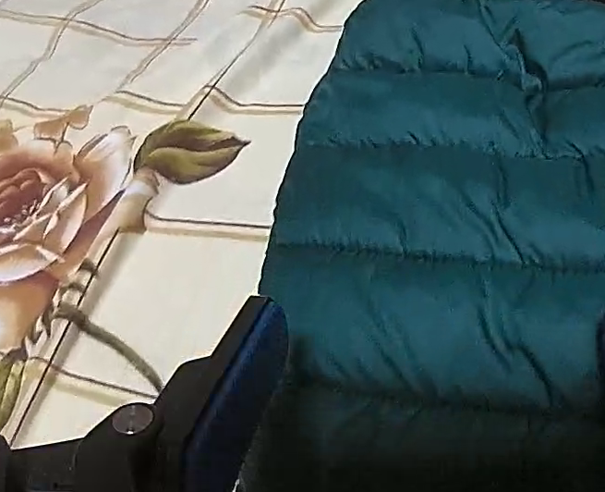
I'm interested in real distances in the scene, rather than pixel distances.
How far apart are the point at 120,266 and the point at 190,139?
90 mm

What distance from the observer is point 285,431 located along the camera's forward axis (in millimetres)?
126

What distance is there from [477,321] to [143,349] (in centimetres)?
17.1

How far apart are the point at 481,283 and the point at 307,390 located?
4.9 cm

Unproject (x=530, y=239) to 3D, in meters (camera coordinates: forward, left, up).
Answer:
(0.137, -0.058, 0.001)

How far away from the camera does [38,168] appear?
0.35 meters

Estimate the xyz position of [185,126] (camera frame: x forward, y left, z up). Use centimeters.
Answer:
(33.0, 7.2, 6.8)

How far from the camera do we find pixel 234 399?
0.10m

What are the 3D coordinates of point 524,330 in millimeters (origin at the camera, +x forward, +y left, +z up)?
(120, -48, -20)

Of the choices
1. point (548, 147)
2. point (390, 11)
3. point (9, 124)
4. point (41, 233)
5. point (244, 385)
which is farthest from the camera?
point (9, 124)

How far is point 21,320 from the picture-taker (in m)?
0.27

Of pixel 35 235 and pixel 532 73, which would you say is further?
pixel 35 235

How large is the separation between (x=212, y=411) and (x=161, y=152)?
24.9cm

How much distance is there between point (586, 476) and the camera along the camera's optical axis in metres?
0.10

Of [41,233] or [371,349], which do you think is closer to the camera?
[371,349]

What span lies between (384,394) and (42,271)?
0.24 meters

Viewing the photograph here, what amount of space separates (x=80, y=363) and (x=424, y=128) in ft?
0.62

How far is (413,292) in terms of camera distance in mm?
134

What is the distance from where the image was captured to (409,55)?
20.1 centimetres

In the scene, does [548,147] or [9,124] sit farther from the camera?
[9,124]

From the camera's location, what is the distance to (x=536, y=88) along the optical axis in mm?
178

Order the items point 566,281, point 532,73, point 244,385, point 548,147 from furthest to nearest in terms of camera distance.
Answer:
point 532,73 > point 548,147 > point 566,281 > point 244,385

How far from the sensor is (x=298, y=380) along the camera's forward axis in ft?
0.44
